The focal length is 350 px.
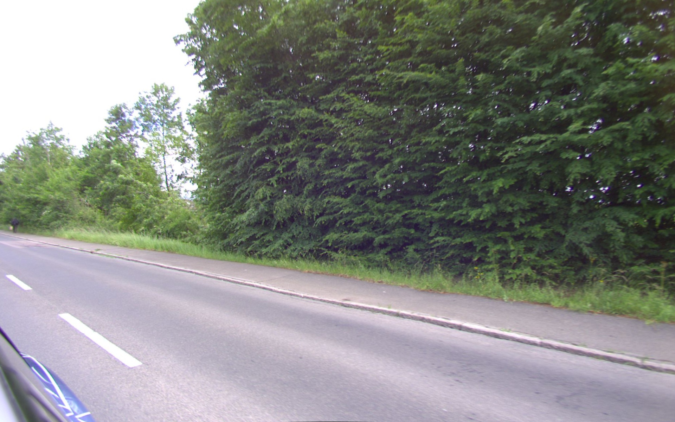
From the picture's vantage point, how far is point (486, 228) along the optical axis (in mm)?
9285

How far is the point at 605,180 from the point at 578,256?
5.50 feet

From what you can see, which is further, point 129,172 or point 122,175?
point 129,172

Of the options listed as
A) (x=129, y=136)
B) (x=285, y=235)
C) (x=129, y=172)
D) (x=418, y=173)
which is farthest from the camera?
(x=129, y=136)

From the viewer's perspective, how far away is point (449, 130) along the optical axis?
922 centimetres

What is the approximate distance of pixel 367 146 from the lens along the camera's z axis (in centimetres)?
1000

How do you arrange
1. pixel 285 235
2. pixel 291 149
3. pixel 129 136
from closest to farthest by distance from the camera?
1. pixel 285 235
2. pixel 291 149
3. pixel 129 136

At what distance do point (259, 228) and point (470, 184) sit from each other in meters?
7.74

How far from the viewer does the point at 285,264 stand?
10.6 m

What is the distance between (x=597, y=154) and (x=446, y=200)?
124 inches

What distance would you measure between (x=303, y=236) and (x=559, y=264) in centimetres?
744

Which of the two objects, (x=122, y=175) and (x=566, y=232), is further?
(x=122, y=175)

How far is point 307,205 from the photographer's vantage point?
12.1 meters

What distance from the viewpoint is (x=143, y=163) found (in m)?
25.6

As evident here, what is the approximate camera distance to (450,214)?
8.99 meters

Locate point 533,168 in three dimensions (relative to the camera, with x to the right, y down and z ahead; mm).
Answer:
(4425, -877, 7730)

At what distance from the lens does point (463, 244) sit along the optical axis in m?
8.67

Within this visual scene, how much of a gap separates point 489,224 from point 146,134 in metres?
26.6

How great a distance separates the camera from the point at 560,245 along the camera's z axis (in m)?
7.63

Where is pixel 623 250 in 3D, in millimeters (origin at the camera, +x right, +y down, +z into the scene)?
(5713, 782, 6890)

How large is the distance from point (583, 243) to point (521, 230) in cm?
142

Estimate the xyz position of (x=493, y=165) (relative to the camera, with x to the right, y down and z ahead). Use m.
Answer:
(4.03, -1.08, 8.80)

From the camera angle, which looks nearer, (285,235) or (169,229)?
(285,235)
